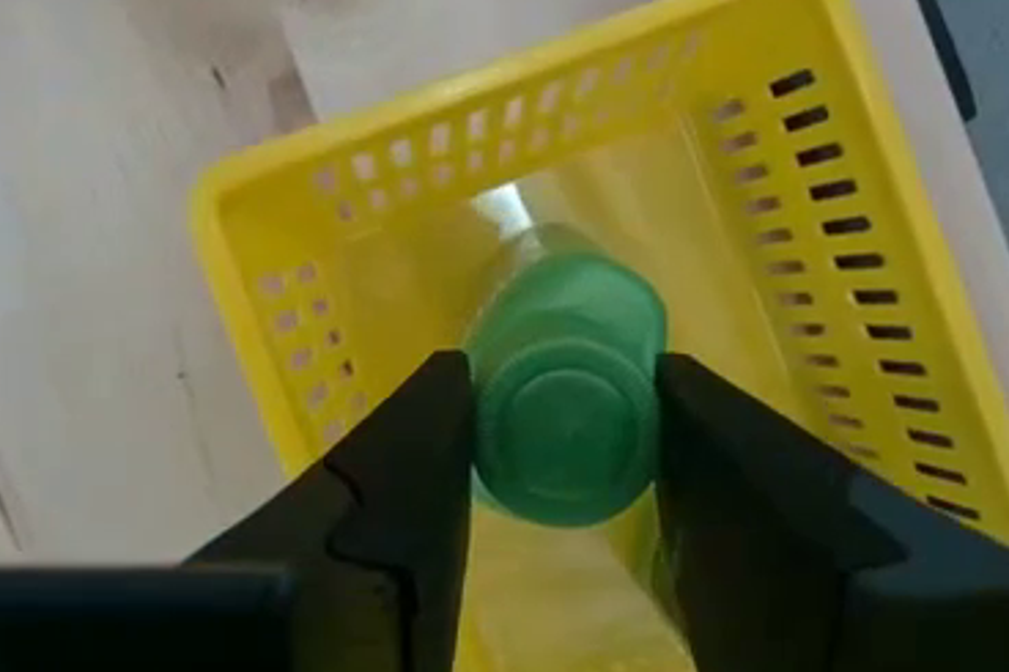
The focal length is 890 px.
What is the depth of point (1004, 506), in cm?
15.1
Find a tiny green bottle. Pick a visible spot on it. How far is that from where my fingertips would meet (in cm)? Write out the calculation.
Where the fingertips would meet: at (562, 389), depth ≈ 10.9 cm
Tiny green bottle: at (566, 385), depth ≈ 9.5 cm
Forward = object depth − fingertip depth = 9.5 − 10.9 = -1.4 cm
Right of the fingertips ≈ -0.1 cm
Down from the fingertips ≈ -0.3 cm
Total distance = √(forward² + right² + down²) = √((-1.4)² + (-0.1)² + (-0.3)²) = 1.4 cm
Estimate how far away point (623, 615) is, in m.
0.196
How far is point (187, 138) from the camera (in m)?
0.194
